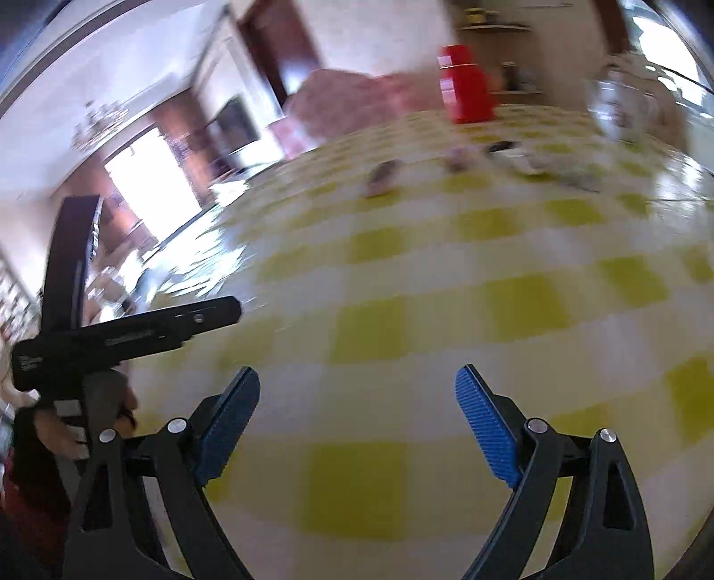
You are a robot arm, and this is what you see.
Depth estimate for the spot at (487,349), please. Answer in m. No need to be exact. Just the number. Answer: 0.16
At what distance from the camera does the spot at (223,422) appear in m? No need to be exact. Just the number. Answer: 0.07
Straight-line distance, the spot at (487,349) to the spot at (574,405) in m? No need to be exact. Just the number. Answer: 0.07
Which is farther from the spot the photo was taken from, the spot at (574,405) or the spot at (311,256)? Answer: spot at (311,256)
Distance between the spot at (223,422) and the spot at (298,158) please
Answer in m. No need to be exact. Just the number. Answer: 0.95
